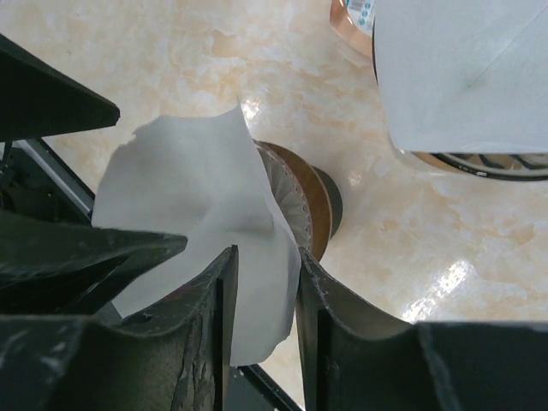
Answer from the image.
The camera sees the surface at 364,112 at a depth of 12.9 inches.
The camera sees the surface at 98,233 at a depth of 4.5 inches.
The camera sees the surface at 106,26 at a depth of 16.2 inches.
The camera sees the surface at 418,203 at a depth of 12.5 inches.
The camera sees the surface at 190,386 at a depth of 2.7 inches.
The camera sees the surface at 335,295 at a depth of 3.6 inches.
